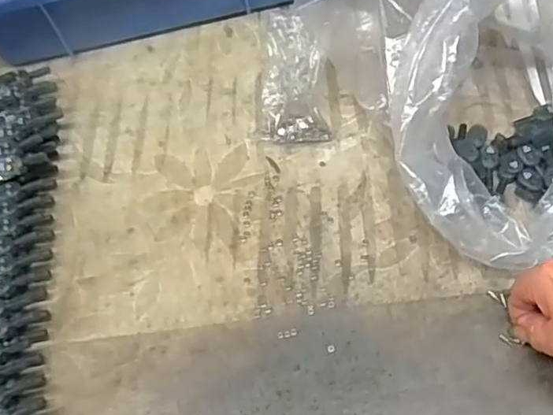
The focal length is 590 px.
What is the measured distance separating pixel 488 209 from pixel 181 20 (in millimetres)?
306

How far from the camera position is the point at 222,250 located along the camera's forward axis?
420 mm

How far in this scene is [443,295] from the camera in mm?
383

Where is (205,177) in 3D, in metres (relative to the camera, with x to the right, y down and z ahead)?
(-0.050, -0.022, 0.452)

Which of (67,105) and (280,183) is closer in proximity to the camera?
(280,183)

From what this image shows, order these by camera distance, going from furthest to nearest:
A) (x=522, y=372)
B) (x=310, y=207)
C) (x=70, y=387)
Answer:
1. (x=310, y=207)
2. (x=70, y=387)
3. (x=522, y=372)

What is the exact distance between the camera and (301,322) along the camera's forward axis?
1.264 feet

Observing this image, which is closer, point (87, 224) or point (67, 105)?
point (87, 224)

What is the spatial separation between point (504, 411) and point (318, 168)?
213 millimetres

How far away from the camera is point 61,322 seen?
407 mm

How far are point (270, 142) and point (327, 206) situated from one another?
7.1cm

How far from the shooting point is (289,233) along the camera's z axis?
0.421 meters

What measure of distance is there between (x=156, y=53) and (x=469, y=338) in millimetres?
338

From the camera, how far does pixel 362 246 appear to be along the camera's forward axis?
1.339 ft

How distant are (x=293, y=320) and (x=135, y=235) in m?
0.130

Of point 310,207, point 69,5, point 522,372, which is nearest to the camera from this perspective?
point 522,372

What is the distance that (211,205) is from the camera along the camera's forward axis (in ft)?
1.443

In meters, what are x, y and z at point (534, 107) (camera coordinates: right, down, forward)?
(0.203, -0.079, 0.447)

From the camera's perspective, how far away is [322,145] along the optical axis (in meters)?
0.457

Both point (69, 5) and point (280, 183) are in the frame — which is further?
point (69, 5)

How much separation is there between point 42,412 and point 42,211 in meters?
0.141

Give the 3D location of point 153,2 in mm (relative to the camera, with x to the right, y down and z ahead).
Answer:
(-97, -165, 507)

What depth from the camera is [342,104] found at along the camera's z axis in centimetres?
47.3
